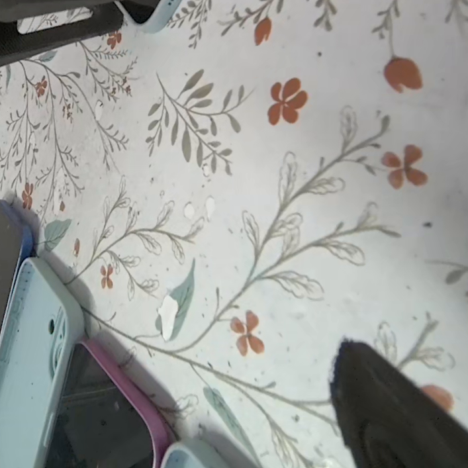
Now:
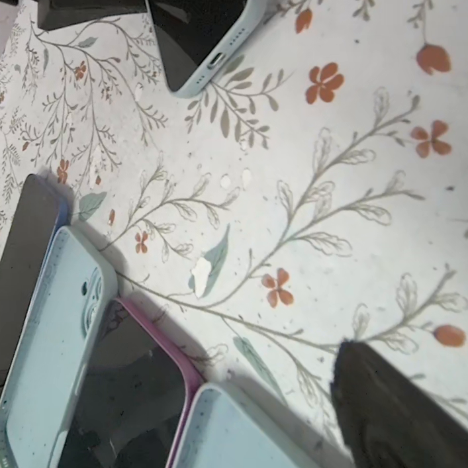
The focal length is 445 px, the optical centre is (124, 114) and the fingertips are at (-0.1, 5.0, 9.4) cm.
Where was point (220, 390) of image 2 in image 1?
[189, 452]
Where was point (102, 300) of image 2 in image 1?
[68, 341]
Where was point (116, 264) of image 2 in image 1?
[82, 300]
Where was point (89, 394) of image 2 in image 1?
[57, 446]
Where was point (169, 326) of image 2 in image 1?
[137, 372]
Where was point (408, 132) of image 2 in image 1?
[378, 158]
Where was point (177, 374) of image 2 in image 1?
[144, 431]
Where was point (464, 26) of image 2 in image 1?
[434, 36]
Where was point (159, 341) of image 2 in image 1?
[125, 391]
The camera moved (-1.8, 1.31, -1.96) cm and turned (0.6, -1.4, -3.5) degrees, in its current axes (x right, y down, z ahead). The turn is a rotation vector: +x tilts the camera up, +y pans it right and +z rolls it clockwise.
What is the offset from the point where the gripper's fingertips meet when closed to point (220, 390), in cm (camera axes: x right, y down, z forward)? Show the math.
In image 1: (189, 452)
Lens distortion: small
Corrected for the turn = (189, 452) rotated by (-0.6, 1.4, 3.5) degrees = (180, 464)
Disparity in y = 464 − 390 = 74 px
Pixels from centre = 464 − 114 = 350 px
Depth = (focal length × move down − pixels from centre × move ahead) / disparity = (445 × 1.31 − 350 × (-1.96)) / 74 = (582.95 − (-686)) / 74 = 1268.95 / 74 = 17.1 cm
Right of the camera ≈ 3.7 cm
Down from the camera ≈ 9.9 cm
Offset = (right, down, depth) − fingertips = (3.7, 9.9, 17.1) − (-0.1, 5.0, 9.4) = (3.8, 4.9, 7.7) cm
If I closed now, would that point be between the fingertips? no
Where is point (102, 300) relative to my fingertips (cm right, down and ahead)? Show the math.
In image 1: (68, 341)
Lens distortion: small
Corrected for the turn = (68, 341) rotated by (-0.6, 1.4, 3.5) degrees = (65, 343)
Disparity in y = 343 − 300 = 43 px
Pixels from centre = 343 − 114 = 229 px
Depth = (focal length × move down − pixels from centre × move ahead) / disparity = (445 × 1.31 − 229 × (-1.96)) / 43 = (582.95 − (-448.84)) / 43 = 1031.79 / 43 = 24.0 cm
Right of the camera ≈ -1.2 cm
Down from the camera ≈ 9.4 cm
Offset = (right, down, depth) − fingertips = (-1.2, 9.4, 24.0) − (-0.1, 5.0, 9.4) = (-1.1, 4.4, 14.6) cm
If I closed now, would that point be between the fingertips? no
